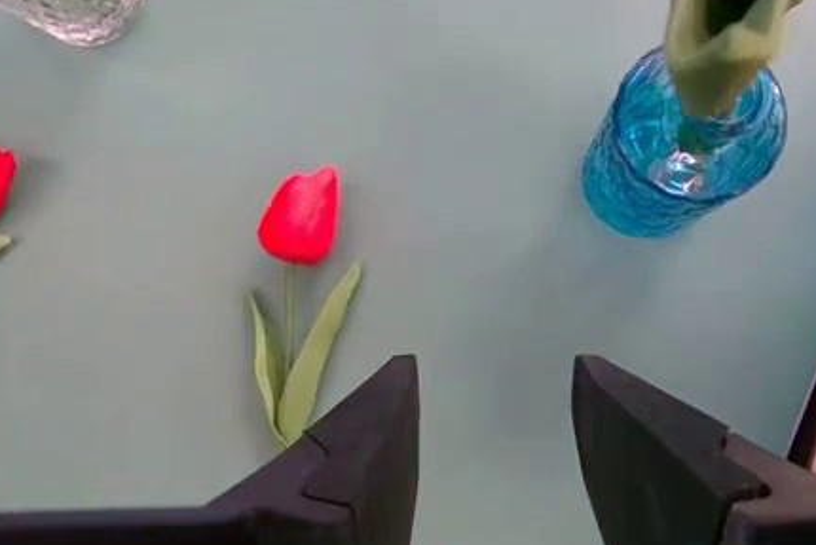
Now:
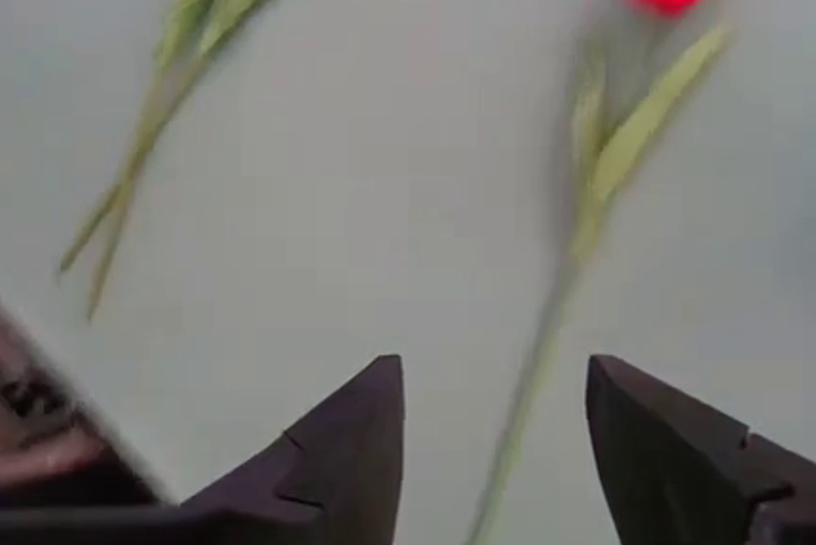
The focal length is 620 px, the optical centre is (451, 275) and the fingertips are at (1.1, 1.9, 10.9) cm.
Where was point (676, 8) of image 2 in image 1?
[315, 261]
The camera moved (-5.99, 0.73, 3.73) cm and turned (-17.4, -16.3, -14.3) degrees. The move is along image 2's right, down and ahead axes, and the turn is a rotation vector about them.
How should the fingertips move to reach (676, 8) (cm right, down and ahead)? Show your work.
Match in image 1: (315, 261)
Lens distortion: small
Corrected for the turn = (315, 261) rotated by (17.4, 16.3, 14.3) degrees = (523, 55)
Disparity in x = 523 - 676 = -153 px
Pixels from centre = 523 - 451 = 72 px
Depth = (focal length * move right - pixels from centre * move ahead) / disparity = (620 * (-5.99) - 72 * 3.73) / (-153) = (-3713.8 - 268.56) / (-153) = -3982.36 / (-153) = 26.0 cm
Right of the camera = (x - centre x) * depth / focal length = (676 - 451) * 26.0 / 620 = 9.4 cm
Down from the camera = (y - centre y) * depth / focal length = (8 - 275) * 26.0 / 620 = -11.2 cm
Offset = (right, down, depth) - fingertips = (9.4, -11.2, 26.0) - (1.1, 1.9, 10.9) = (8.3, -13.1, 15.1) cm
Would the fingertips close on that exact spot? no
